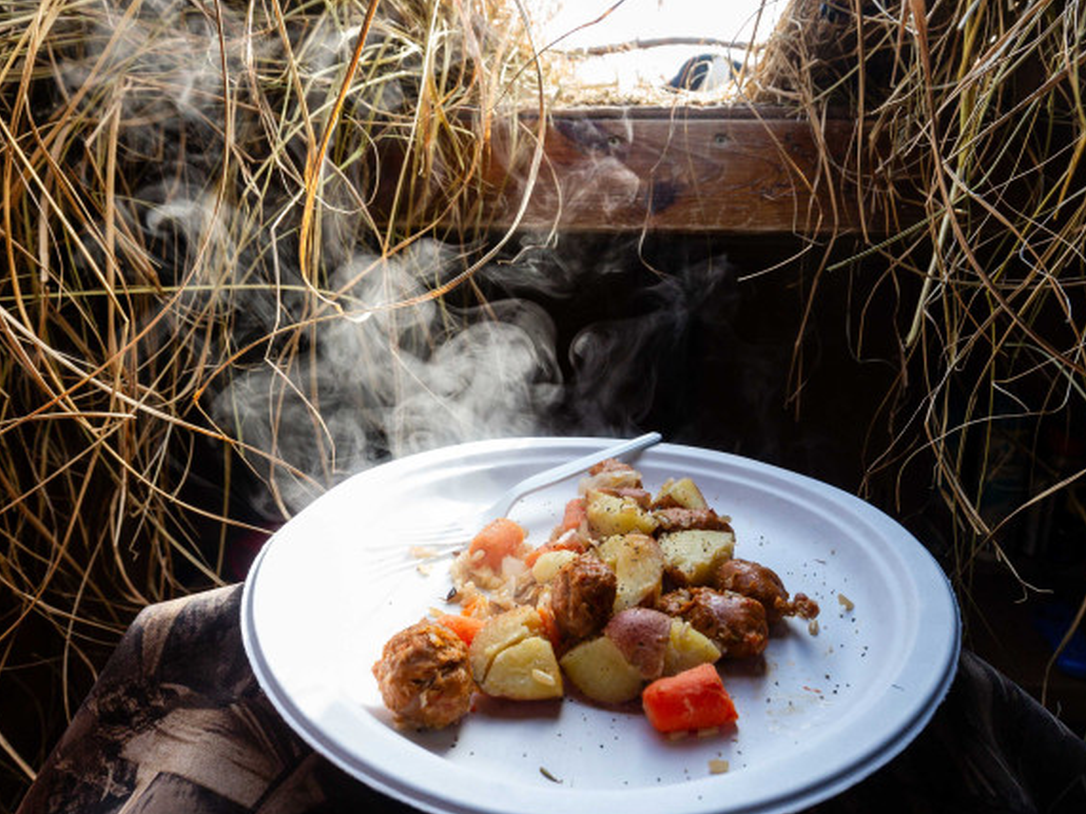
### Depth of pixel x=693, y=556 from the viewer?
14.7 inches

### Depth of the plastic fork at x=514, y=495 from the viewer?
17.1 inches

### How far away does the white plate at x=571, y=736 sit from the point where this was shot?
12.6 inches

### Report the depth value at pixel x=162, y=29.
17.5 inches

### how far the plastic fork at x=514, y=495 from the white plate at x=571, y=736
5.3 inches

### How far does pixel x=687, y=303 sit from pixel x=693, y=556?
10.1 inches

### So how far away from us is pixel x=687, y=303 in this picture?
23.7 inches

